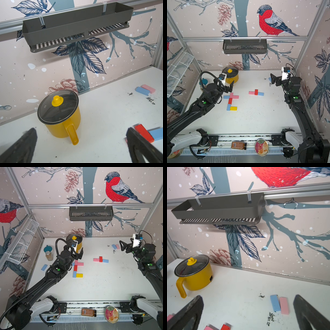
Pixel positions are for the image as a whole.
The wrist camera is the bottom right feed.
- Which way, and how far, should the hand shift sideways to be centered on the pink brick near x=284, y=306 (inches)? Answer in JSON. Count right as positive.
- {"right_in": 6.0}
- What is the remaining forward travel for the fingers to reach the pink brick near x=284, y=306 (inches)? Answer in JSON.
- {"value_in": 7.3}
